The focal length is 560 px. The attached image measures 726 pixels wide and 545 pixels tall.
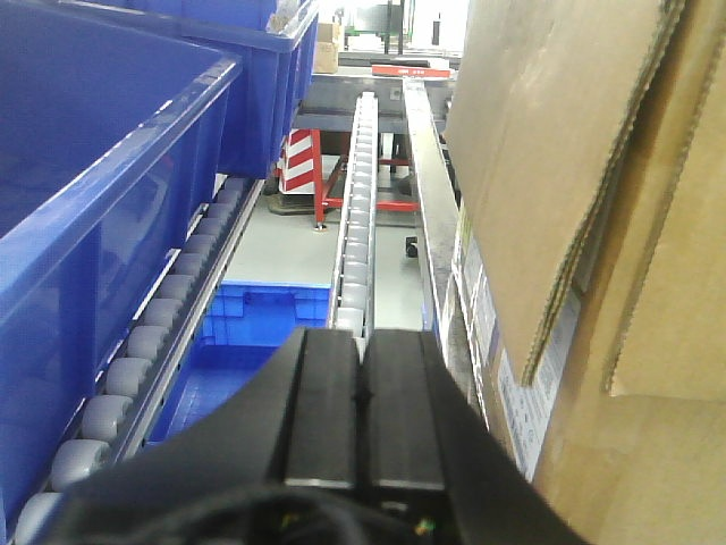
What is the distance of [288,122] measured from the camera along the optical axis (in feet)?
2.323

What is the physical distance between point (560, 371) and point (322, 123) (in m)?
0.907

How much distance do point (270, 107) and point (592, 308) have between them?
0.495 metres

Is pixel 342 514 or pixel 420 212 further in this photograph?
pixel 420 212

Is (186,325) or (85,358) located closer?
(85,358)

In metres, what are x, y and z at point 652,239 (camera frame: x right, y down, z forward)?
(0.081, -0.001, 0.150)

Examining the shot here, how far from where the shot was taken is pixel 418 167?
26.38 inches

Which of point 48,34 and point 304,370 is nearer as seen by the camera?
point 304,370

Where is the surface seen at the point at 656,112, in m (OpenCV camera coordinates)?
(0.080, -0.034, 0.147)

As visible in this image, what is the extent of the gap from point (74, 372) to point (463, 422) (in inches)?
11.82

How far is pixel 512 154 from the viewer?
0.246 m

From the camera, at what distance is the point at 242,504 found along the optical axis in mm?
59

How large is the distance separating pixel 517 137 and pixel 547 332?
3.89 inches

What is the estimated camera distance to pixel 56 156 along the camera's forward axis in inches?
22.41

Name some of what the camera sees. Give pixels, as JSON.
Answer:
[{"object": "blue bin", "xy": [244, 341]}]

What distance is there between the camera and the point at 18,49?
53.6cm

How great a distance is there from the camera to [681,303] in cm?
15.4

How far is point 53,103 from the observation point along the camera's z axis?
0.554 m
